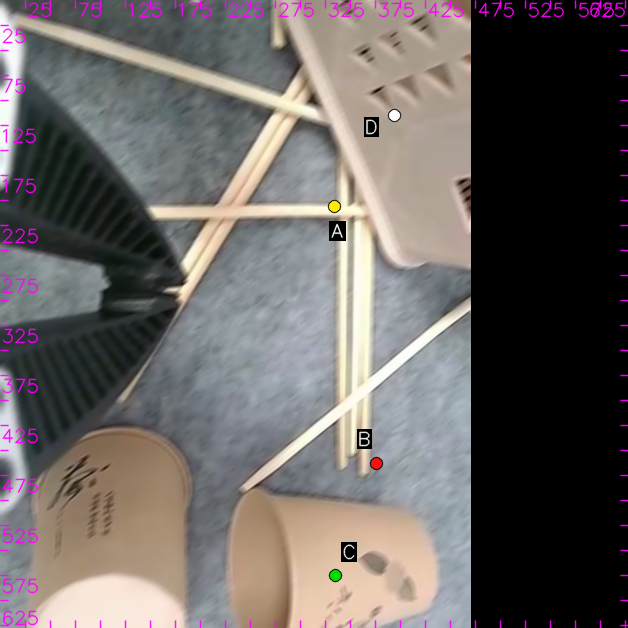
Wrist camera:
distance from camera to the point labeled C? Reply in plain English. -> Looks like 21.2 centimeters.
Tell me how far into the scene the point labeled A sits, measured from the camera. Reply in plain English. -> About 23.6 centimeters from the camera.
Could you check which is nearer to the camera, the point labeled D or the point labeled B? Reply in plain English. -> It looks like the point labeled D is nearer.
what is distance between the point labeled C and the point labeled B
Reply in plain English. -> Around 8.0 centimeters, point to point.
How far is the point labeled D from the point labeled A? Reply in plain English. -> 5.5 centimeters
